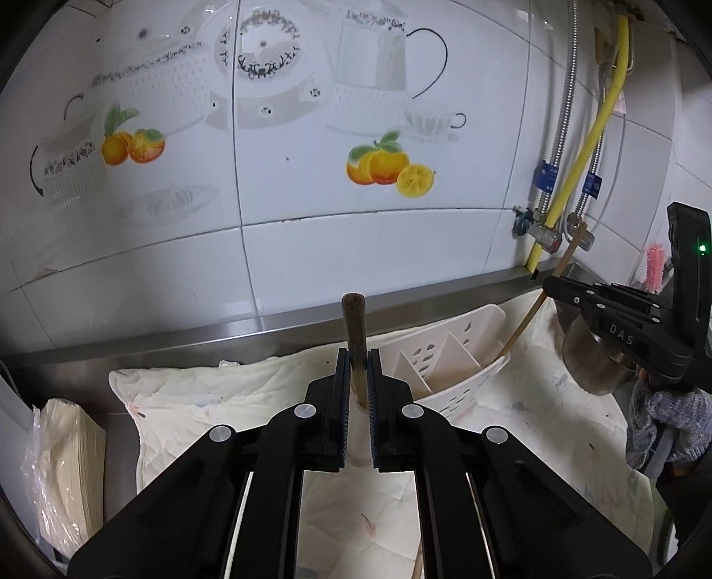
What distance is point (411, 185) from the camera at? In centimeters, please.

27.0

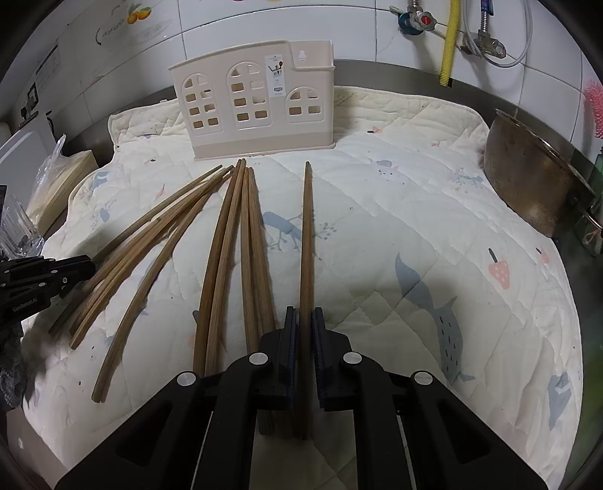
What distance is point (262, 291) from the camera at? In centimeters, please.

13.6

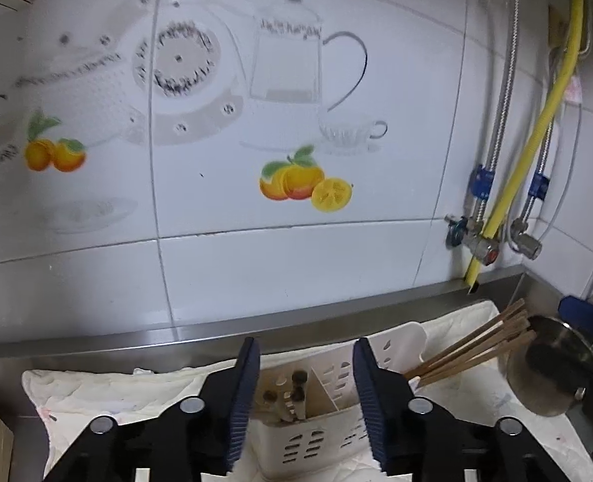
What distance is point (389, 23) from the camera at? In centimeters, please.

25.0

